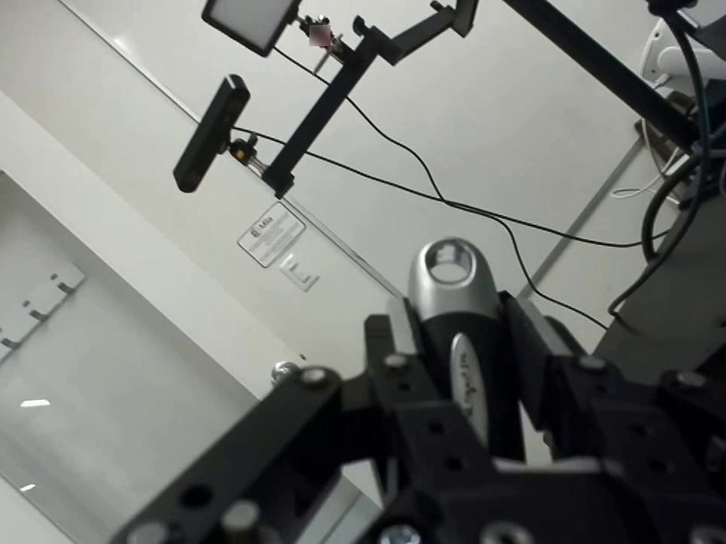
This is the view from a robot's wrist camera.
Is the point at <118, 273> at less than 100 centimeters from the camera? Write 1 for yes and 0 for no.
0
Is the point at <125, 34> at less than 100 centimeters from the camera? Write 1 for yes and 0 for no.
0
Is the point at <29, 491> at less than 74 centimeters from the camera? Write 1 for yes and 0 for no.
0
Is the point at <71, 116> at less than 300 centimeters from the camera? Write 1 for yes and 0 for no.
1
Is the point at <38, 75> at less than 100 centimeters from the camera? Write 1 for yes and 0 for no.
0
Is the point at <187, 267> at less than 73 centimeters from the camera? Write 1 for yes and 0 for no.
0
